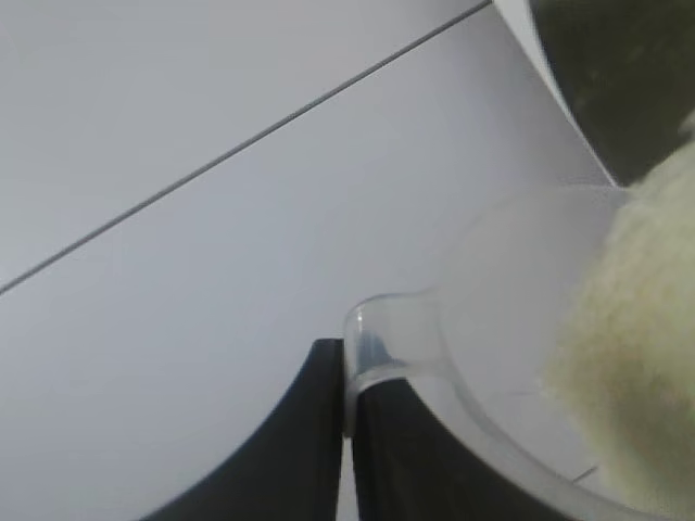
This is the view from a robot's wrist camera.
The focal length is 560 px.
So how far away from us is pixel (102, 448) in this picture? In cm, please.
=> About 51 centimeters.
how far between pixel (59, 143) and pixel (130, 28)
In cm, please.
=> Looks like 12 centimeters.
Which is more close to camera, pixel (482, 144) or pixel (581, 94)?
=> pixel (581, 94)
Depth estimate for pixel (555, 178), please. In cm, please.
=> About 49 centimeters from the camera.
